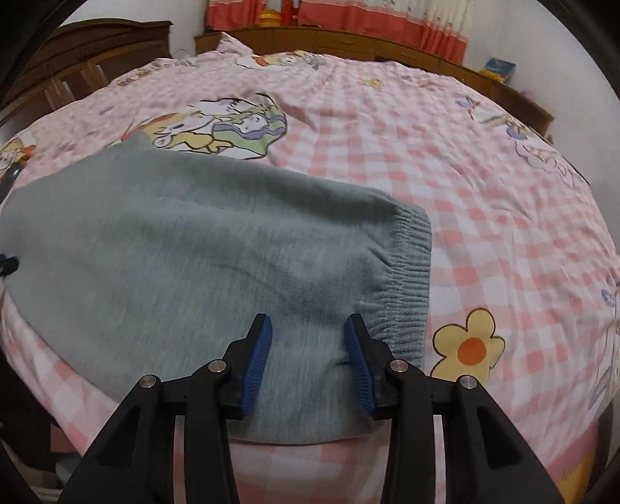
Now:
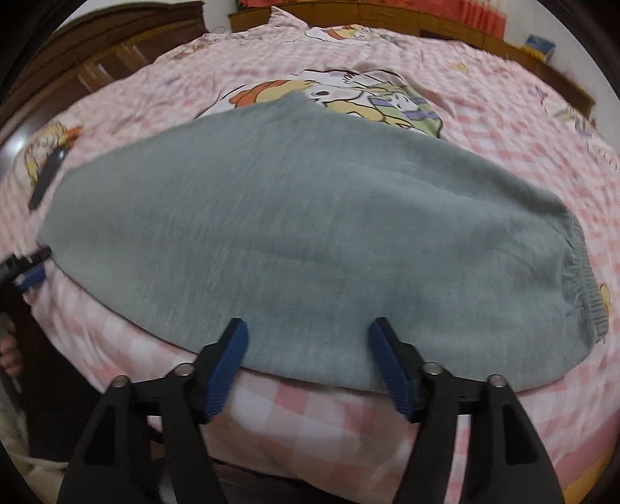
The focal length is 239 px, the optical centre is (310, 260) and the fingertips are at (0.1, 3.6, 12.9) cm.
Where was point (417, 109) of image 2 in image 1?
[262, 128]
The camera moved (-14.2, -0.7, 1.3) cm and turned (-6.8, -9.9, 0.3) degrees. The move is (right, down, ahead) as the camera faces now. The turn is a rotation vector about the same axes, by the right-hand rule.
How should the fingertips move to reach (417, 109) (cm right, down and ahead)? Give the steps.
Same point in image 1: (262, 128)
Lens distortion: too large to triangulate
Estimated depth ≈ 22.0 cm
Right of the camera ≈ 12.7 cm
Down from the camera ≈ -17.9 cm
Offset = (right, down, depth) − fingertips = (12.7, -17.9, 22.0) − (0.1, 3.6, 12.9) = (12.6, -21.5, 9.1) cm
Between the fingers? no
